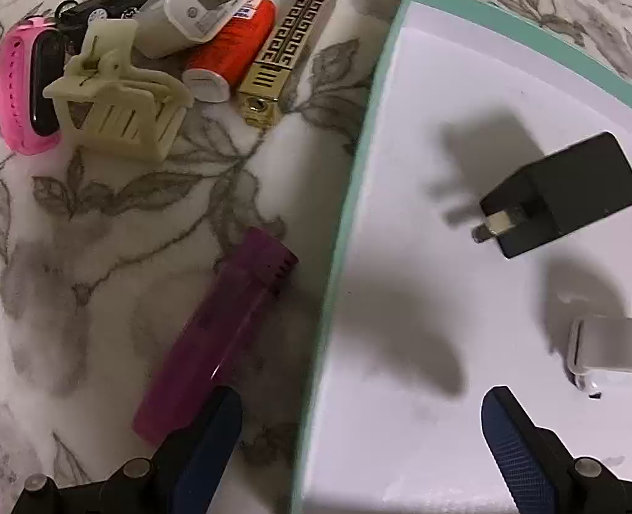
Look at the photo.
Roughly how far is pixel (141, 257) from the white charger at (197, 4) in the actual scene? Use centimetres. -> 9.8
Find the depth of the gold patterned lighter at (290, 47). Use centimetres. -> 13.0
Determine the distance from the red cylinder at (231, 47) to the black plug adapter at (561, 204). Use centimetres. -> 13.1
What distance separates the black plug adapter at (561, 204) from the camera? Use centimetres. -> 10.0
